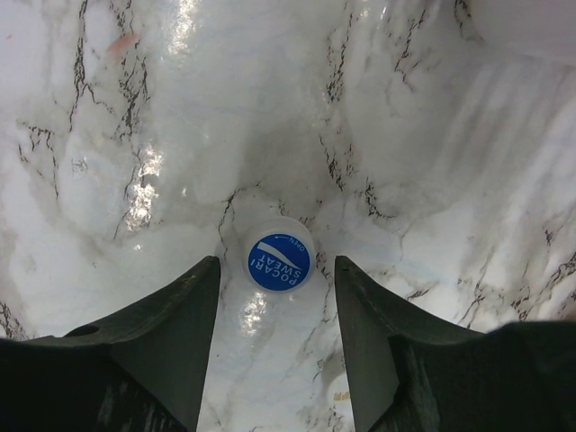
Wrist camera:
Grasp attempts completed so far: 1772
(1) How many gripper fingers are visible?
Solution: two fingers
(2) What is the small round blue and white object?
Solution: a bottle cap
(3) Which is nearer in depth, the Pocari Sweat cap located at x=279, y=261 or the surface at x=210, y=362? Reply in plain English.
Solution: Of the Pocari Sweat cap located at x=279, y=261 and the surface at x=210, y=362, nearest the camera position is the Pocari Sweat cap located at x=279, y=261.
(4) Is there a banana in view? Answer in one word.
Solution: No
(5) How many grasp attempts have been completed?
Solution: 1772 grasp attempts have been completed.
